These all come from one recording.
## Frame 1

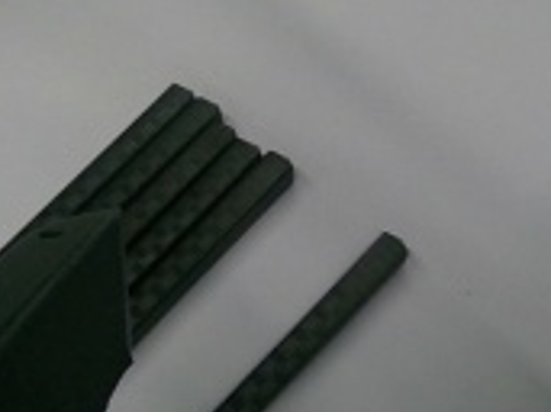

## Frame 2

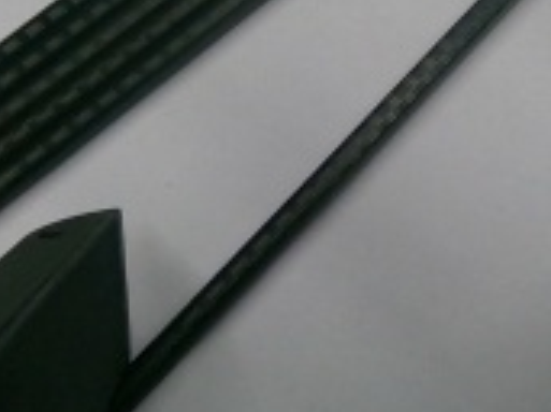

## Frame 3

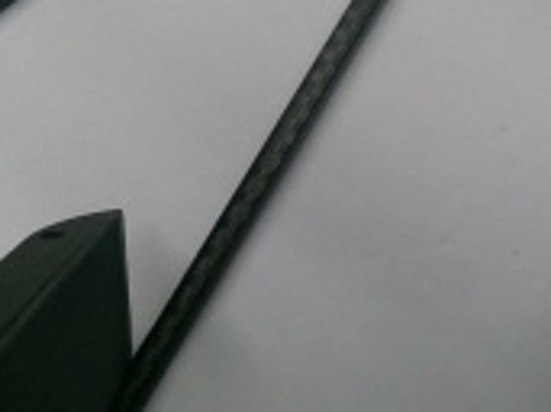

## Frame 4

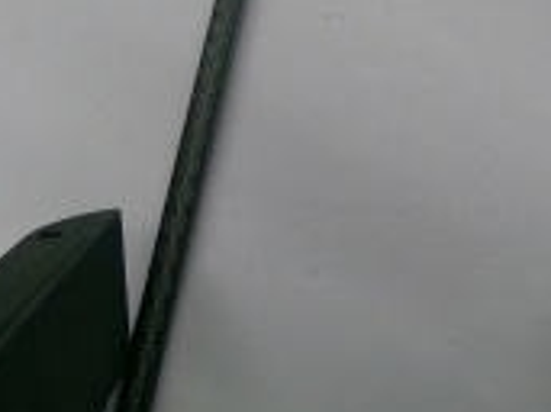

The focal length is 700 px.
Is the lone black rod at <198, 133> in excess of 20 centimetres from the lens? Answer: no
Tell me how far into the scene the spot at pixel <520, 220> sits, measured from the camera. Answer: 11.3 centimetres
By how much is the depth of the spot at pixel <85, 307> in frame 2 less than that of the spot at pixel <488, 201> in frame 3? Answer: 3.5 centimetres
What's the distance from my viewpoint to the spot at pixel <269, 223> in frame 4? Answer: 11.6 centimetres
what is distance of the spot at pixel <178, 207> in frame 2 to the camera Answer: 11.7 centimetres
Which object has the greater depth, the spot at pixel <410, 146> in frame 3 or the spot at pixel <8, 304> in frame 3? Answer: the spot at pixel <410, 146> in frame 3
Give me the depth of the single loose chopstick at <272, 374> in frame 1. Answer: 11.9 centimetres
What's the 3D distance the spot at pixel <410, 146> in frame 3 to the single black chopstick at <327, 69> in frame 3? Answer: 2.1 centimetres
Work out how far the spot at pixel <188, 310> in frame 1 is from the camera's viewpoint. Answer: 12.8 centimetres
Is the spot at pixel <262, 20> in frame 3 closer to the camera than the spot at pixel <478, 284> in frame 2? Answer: no
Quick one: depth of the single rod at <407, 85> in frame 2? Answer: 12.3 centimetres
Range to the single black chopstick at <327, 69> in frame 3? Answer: 12.6 centimetres
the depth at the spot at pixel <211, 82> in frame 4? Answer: 12.6 centimetres
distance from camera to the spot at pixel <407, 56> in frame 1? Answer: 15.0 centimetres
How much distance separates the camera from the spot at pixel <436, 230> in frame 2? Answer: 11.2 centimetres
